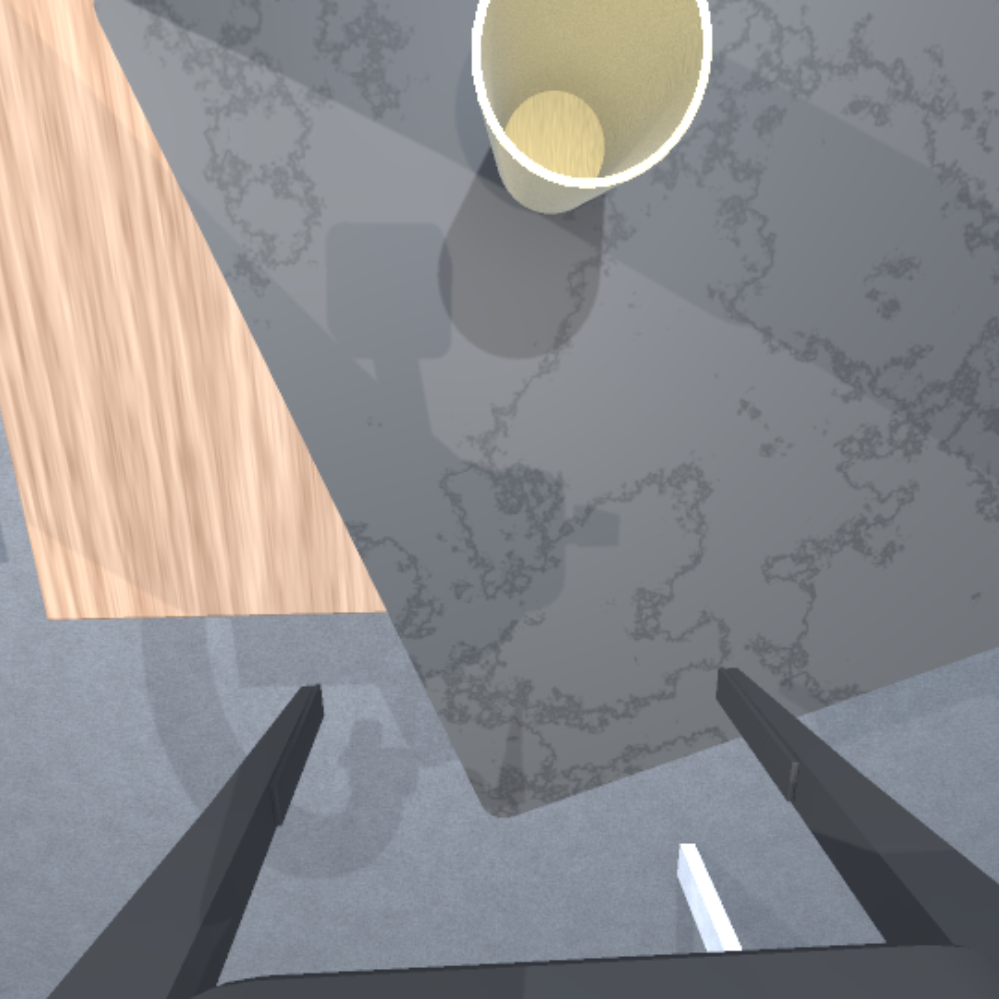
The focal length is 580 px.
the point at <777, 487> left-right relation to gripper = Right
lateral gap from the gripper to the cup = Right 0.045m
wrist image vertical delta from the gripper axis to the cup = Up 0.200m
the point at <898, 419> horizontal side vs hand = Right
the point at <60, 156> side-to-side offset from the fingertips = Left 0.218m
